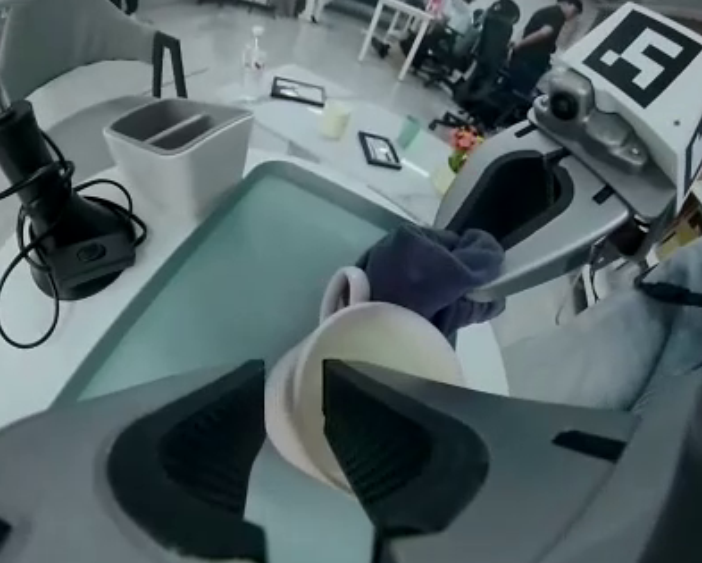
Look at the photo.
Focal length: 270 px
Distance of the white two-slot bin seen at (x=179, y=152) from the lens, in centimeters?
Around 13.7 centimeters.
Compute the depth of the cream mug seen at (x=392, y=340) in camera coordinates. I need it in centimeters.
The camera is 13.3 centimeters from the cream mug seen at (x=392, y=340).
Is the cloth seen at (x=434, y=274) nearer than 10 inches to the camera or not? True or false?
True
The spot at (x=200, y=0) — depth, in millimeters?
Roughly 2273 millimeters from the viewpoint.
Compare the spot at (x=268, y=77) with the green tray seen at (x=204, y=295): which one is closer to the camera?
That would be the green tray seen at (x=204, y=295).
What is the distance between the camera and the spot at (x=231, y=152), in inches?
Roughly 7.3 inches.
